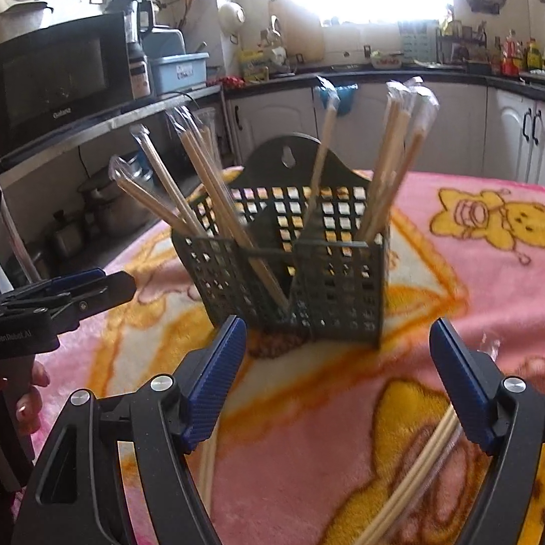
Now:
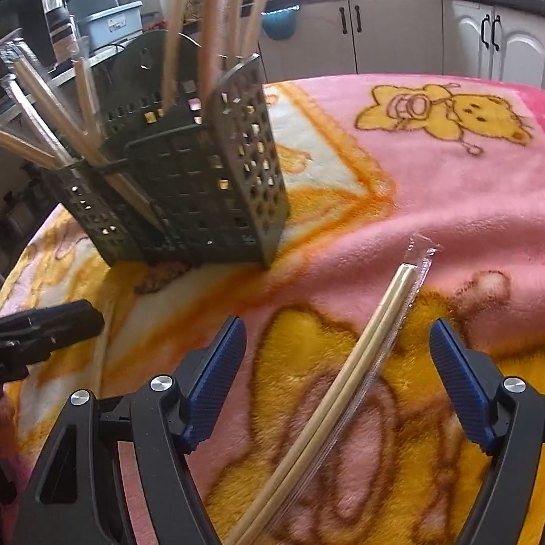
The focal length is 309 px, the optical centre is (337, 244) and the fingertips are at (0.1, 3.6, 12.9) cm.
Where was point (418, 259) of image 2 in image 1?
[488, 348]
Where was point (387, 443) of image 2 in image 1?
[470, 470]
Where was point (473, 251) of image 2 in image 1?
[525, 343]
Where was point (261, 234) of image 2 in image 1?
[381, 324]
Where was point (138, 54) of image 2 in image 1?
[280, 150]
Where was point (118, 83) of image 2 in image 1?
[253, 170]
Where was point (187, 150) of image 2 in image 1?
[348, 259]
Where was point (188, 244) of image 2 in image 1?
[312, 322]
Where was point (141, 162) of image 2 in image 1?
[300, 258]
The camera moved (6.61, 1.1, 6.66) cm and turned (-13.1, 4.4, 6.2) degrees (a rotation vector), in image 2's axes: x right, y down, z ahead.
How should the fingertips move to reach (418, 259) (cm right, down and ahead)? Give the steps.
Same point in image 1: (488, 348)
Lens distortion: too large to triangulate
Estimated depth ~ 18.1 cm
Right of the camera = (x - centre x) * depth / focal length = (418 - 337) * 18.1 / 309 = 4.7 cm
Down from the camera = (y - centre y) * depth / focal length = (259 - 244) * 18.1 / 309 = 0.9 cm
From the fingertips = (right, down, depth) - fingertips = (4.7, 0.9, 18.1) - (0.1, 3.6, 12.9) = (4.6, -2.7, 5.2) cm
Would closing now pinch that exact spot? no
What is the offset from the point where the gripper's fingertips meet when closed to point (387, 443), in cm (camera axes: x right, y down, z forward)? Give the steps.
Same point in image 1: (470, 470)
Lens distortion: too large to triangulate
Estimated depth ~ 11.8 cm
Right of the camera ~ 2.3 cm
Down from the camera ~ 9.1 cm
From the fingertips = (right, down, depth) - fingertips = (2.3, 9.1, 11.8) - (0.1, 3.6, 12.9) = (2.2, 5.5, -1.1) cm
Would closing now pinch that exact spot? no
